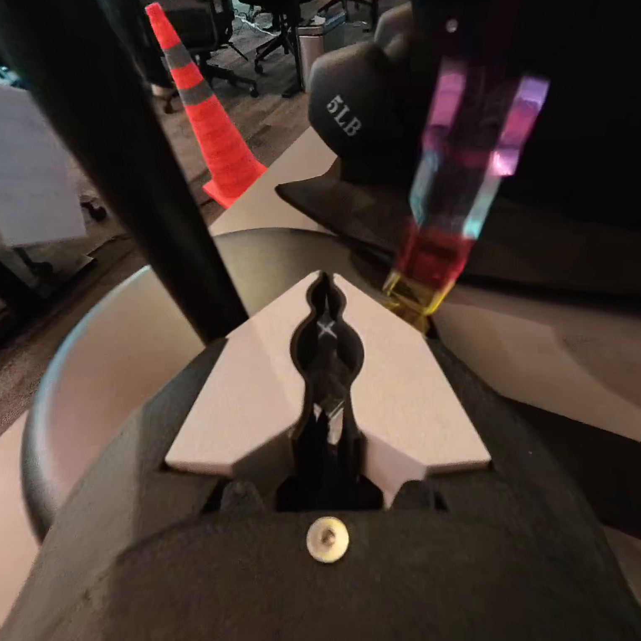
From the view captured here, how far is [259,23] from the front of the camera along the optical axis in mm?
3877

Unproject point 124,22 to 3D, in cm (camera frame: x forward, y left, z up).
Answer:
(221.9, 129.7, 198.9)

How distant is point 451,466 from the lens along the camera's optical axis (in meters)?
0.064

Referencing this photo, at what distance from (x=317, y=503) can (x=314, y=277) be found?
0.095 meters

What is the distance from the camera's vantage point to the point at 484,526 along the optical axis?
0.055 metres

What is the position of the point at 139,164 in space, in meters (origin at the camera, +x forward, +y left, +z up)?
(0.105, 0.056, 0.049)

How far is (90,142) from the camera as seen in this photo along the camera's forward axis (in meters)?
0.097

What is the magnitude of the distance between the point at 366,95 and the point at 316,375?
201mm

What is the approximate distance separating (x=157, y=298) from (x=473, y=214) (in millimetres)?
197

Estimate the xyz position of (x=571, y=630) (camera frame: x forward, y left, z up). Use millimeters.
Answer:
(42, -31, -38)

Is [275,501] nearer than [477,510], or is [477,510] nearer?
[477,510]

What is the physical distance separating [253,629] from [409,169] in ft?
1.094

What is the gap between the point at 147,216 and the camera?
0.117 metres

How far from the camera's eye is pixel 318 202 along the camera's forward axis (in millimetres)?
279

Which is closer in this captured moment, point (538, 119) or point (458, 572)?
point (458, 572)

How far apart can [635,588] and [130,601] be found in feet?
0.654

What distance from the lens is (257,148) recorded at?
1.968 m

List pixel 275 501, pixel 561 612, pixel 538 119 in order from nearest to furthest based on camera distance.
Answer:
1. pixel 561 612
2. pixel 275 501
3. pixel 538 119

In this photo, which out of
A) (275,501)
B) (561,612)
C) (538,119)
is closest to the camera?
(561,612)

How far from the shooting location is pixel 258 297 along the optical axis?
0.719ft

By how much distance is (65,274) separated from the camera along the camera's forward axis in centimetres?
135.6

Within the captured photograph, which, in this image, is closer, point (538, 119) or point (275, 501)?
point (275, 501)

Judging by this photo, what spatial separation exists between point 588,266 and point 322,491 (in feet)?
0.803
